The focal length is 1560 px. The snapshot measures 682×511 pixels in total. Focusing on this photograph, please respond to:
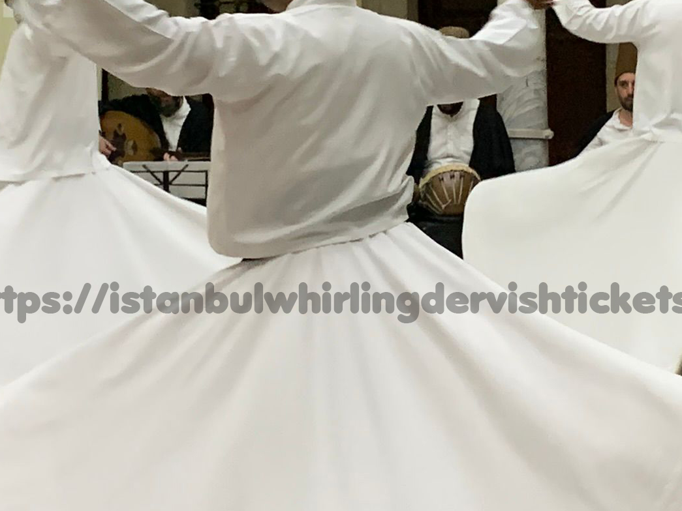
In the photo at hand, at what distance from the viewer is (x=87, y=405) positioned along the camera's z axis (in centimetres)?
298

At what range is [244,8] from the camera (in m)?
12.3

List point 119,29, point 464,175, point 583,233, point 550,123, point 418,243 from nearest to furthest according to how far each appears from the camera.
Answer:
1. point 119,29
2. point 418,243
3. point 583,233
4. point 464,175
5. point 550,123

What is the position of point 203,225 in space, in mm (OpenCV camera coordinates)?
(-452, -98, 5157)

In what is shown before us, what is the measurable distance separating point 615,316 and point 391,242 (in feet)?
7.93

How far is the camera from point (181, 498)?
288 centimetres

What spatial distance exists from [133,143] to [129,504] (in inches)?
286

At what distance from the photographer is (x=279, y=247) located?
10.0 feet

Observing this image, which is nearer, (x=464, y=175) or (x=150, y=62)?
(x=150, y=62)

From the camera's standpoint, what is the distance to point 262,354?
2.92 meters

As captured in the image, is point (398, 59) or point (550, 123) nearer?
point (398, 59)

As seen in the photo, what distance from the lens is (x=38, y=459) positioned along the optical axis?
2.95 meters

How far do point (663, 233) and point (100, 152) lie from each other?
1.99 m

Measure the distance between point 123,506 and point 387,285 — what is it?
642 mm

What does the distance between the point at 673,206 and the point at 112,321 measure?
201 centimetres

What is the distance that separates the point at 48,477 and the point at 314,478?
502mm

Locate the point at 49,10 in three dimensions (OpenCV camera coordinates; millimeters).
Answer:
(-505, -425, 2699)

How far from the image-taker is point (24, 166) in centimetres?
516

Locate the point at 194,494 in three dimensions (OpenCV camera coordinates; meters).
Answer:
(-0.26, 0.43, 2.88)

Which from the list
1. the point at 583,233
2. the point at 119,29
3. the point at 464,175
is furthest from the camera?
the point at 464,175

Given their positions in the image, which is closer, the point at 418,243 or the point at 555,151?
the point at 418,243

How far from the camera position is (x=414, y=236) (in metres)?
3.17

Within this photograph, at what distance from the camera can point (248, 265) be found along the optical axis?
308cm
